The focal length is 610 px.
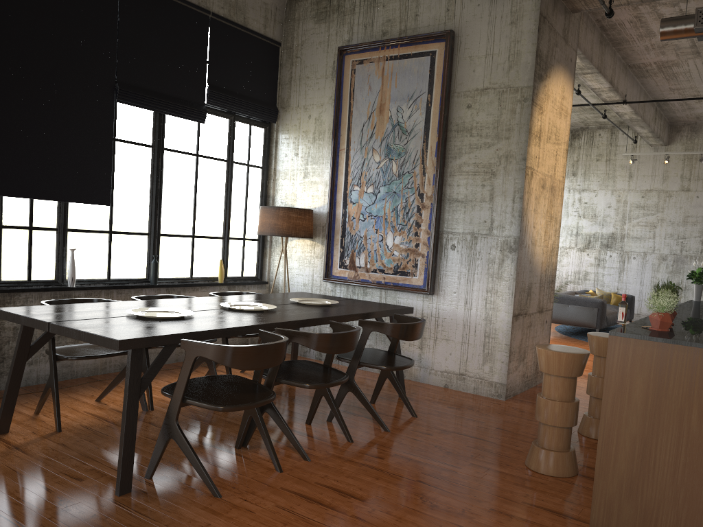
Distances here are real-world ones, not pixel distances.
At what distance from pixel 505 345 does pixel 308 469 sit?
3.24 metres

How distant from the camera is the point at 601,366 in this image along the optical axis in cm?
572

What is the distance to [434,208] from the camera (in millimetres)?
7222

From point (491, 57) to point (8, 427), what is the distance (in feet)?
19.9

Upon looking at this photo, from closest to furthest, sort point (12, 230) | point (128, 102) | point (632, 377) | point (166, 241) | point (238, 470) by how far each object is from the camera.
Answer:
1. point (632, 377)
2. point (238, 470)
3. point (12, 230)
4. point (128, 102)
5. point (166, 241)

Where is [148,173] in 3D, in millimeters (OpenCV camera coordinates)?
(-2400, -1292, 7200)

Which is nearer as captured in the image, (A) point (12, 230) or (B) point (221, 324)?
(B) point (221, 324)

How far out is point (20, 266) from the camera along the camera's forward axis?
20.0 feet

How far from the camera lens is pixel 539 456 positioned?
4.76m

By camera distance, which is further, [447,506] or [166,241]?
[166,241]

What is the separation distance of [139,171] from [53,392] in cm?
305

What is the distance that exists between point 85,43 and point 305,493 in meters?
5.12

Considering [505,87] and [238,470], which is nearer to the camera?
[238,470]

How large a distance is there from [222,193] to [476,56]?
3657 mm

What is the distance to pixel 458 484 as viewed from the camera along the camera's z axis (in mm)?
4412

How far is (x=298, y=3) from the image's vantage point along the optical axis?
8.50 metres

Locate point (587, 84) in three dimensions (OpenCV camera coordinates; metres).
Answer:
(4.12, -3.47, 10.63)

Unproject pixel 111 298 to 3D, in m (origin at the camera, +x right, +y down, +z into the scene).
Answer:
(-2.70, 0.17, 6.84)

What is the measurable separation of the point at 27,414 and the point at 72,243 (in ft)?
6.53

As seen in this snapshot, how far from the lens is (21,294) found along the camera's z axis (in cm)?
602

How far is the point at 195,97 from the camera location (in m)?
7.54

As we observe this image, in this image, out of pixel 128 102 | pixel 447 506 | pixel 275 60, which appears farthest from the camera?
pixel 275 60

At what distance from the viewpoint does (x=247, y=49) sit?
321 inches
